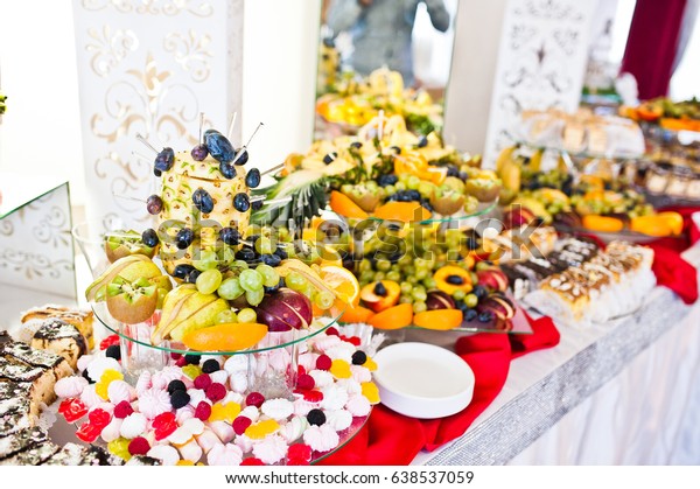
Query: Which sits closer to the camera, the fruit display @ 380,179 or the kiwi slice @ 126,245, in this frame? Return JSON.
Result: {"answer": "kiwi slice"}
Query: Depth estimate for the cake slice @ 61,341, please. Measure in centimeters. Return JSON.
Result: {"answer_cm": 116.6}
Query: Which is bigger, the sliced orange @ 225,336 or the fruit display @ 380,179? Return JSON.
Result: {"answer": "fruit display"}
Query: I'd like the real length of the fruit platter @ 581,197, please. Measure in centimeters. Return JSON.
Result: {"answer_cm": 39.1}
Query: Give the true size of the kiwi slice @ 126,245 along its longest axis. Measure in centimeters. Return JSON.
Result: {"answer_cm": 6.1}
